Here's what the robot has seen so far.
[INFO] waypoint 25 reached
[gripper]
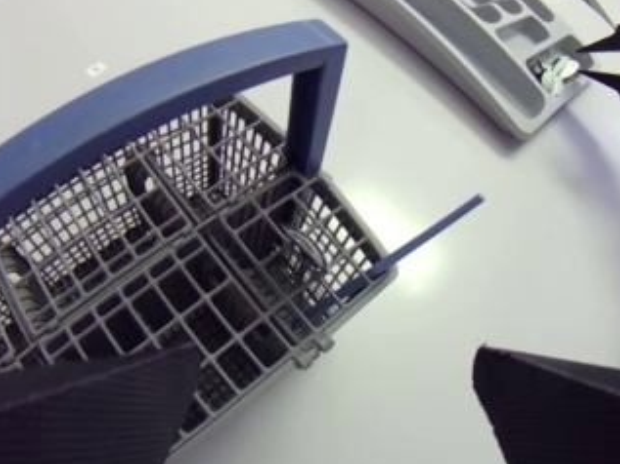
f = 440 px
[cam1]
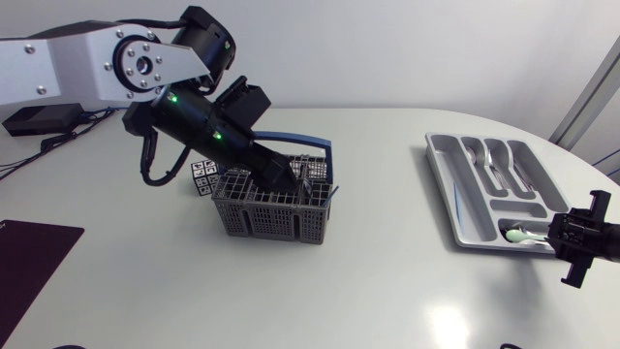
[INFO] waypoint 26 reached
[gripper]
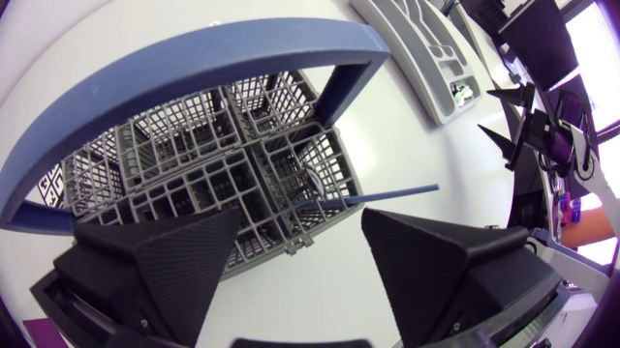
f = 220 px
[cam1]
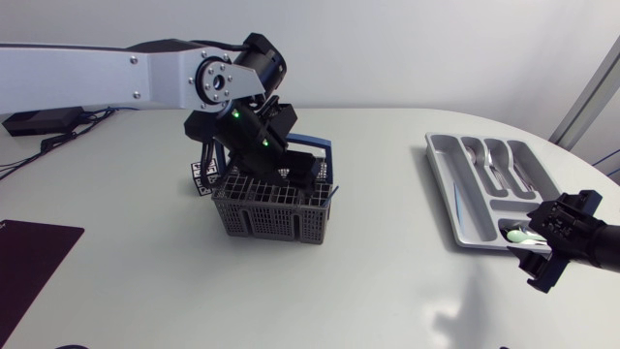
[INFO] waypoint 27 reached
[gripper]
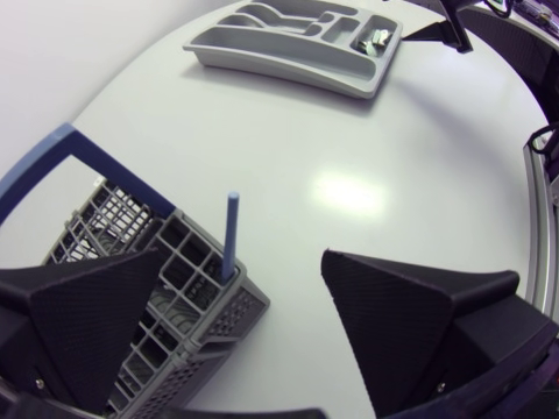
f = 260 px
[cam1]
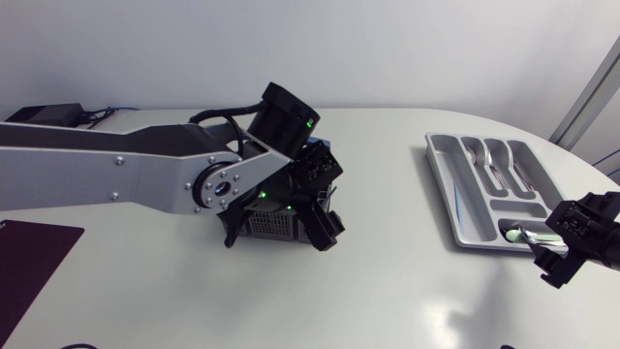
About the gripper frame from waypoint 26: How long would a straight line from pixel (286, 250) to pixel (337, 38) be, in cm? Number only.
12.1
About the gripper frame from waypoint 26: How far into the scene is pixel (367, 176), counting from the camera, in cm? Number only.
29.7
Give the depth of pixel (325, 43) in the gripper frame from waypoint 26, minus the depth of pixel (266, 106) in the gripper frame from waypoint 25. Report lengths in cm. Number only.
-32.8
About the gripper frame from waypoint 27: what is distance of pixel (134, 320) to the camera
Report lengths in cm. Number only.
7.9
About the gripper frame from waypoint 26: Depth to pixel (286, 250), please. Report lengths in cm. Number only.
13.1
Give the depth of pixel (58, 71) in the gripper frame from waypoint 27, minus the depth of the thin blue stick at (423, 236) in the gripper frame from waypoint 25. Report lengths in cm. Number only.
20.3
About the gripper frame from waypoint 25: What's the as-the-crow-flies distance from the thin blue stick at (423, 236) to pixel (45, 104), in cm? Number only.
36.1
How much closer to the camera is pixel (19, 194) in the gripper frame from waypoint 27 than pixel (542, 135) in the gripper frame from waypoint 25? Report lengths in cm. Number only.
38.2
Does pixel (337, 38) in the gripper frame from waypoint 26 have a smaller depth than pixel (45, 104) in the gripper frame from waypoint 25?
yes
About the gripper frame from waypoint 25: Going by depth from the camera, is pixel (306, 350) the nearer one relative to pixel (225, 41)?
no
